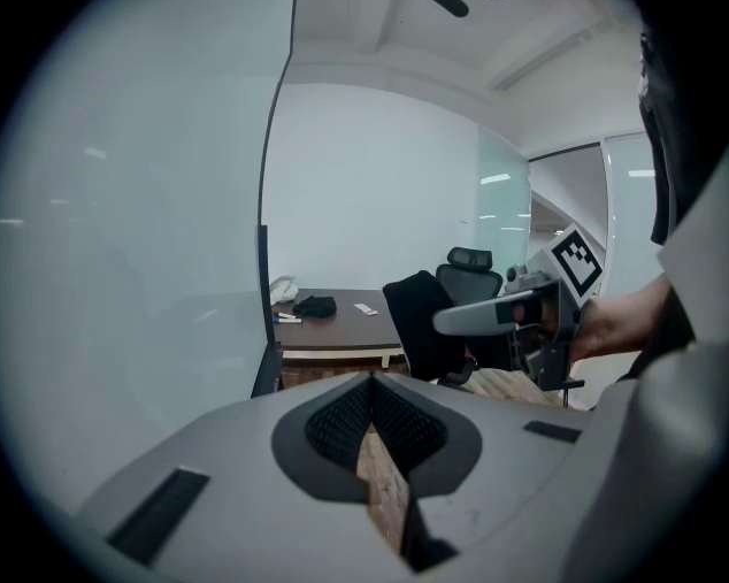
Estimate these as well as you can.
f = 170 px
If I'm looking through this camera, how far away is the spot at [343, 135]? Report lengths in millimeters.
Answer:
Maybe 1045 millimetres.
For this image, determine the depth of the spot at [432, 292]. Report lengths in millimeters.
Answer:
166 millimetres from the camera.
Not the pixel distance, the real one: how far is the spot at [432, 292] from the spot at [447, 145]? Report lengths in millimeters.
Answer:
Roughly 1758 millimetres.
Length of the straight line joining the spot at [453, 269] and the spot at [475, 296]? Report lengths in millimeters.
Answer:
About 275 millimetres.
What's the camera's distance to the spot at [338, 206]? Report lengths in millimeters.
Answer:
Approximately 1193 millimetres.
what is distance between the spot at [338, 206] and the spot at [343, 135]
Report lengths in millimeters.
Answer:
Around 585 millimetres.
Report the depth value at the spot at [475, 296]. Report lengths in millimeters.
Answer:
I'd estimate 1157 millimetres.
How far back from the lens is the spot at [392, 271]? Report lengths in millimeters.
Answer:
Around 1396 millimetres.
